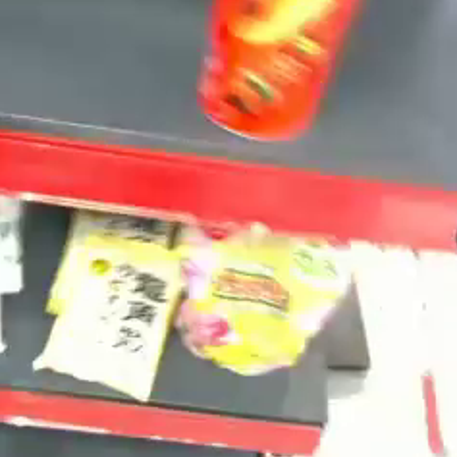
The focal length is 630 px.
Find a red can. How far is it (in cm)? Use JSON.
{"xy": [292, 4], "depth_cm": 29.4}
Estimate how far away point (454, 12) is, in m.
0.46
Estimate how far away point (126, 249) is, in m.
0.78
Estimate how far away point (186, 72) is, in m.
0.39
